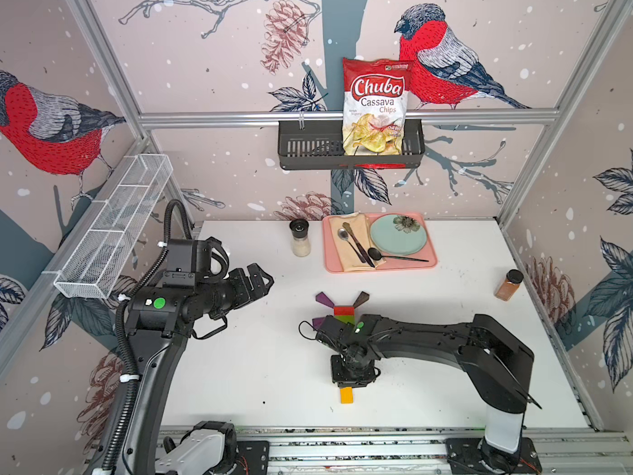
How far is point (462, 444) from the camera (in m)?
0.758
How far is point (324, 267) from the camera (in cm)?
109.4
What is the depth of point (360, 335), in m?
0.643
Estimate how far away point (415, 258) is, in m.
1.125
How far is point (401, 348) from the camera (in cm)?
56.5
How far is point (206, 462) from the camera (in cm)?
58.1
